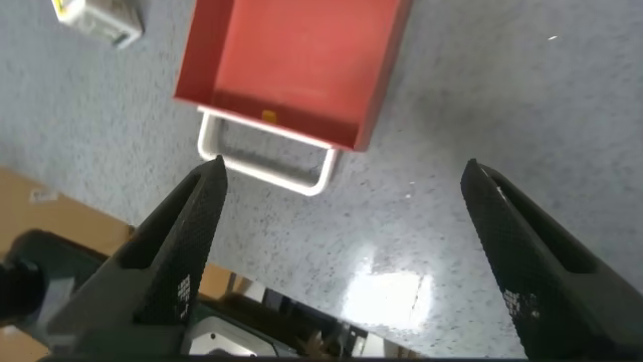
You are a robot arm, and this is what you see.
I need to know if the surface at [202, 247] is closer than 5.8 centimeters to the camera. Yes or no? no
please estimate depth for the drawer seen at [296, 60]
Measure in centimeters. 35.2 centimeters
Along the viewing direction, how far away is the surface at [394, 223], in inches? 12.8 inches
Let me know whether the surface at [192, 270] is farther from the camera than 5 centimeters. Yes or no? yes
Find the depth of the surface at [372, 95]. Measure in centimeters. 27.8 centimeters
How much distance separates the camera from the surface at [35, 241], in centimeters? 49.8 centimeters
